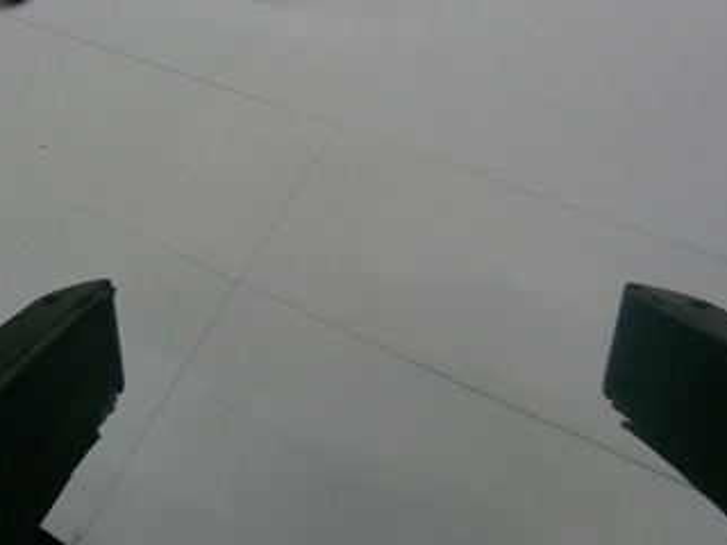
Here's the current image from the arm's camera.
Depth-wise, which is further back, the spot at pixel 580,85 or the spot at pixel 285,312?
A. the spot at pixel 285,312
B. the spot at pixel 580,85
B
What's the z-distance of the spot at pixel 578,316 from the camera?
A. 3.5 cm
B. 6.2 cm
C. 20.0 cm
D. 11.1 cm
C
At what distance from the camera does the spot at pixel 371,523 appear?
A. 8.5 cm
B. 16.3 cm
B
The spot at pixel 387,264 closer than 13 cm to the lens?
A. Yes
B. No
B
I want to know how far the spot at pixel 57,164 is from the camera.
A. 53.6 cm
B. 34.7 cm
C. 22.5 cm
C
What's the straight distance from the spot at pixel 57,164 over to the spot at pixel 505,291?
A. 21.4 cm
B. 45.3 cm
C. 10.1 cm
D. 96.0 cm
A
